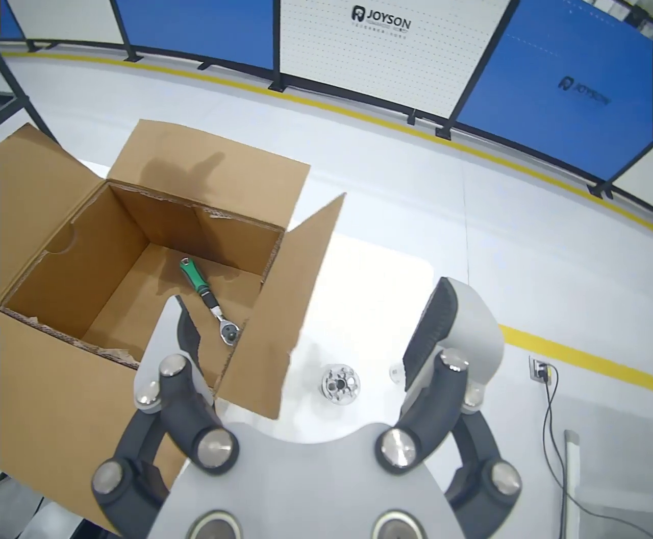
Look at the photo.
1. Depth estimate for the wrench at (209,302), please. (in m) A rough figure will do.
0.4 m.
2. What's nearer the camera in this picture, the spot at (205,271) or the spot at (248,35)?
The spot at (205,271).
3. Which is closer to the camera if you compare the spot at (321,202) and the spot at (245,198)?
The spot at (245,198).
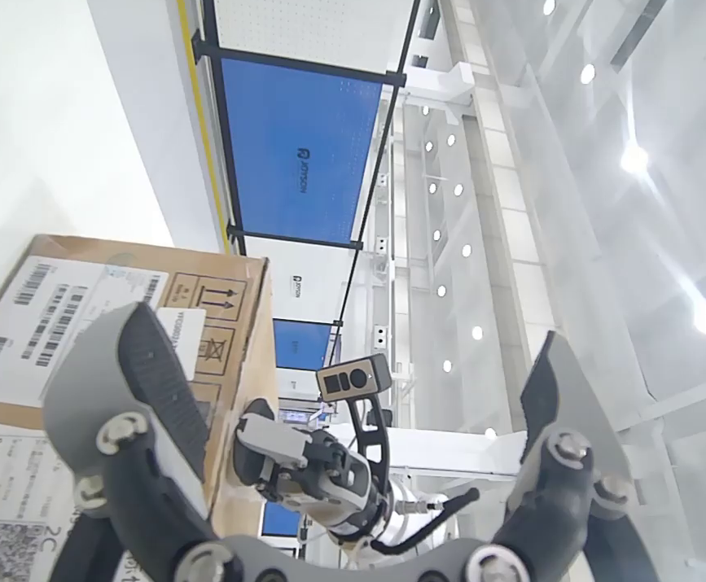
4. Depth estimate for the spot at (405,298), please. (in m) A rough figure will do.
7.9 m.
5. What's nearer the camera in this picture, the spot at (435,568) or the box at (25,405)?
The spot at (435,568).
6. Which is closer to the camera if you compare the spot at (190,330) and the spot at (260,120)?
The spot at (190,330).
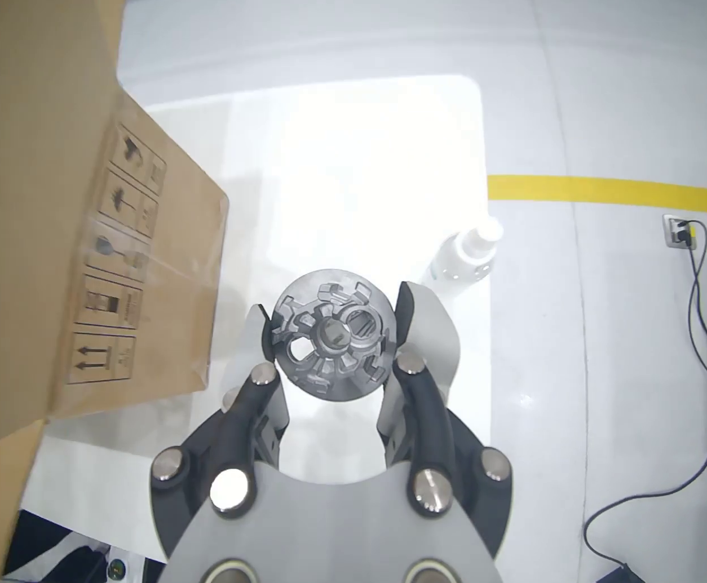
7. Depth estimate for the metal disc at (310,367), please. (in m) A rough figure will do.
0.1 m.
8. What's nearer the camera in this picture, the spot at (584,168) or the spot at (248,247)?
The spot at (248,247).
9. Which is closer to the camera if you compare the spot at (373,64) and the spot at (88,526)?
The spot at (88,526).
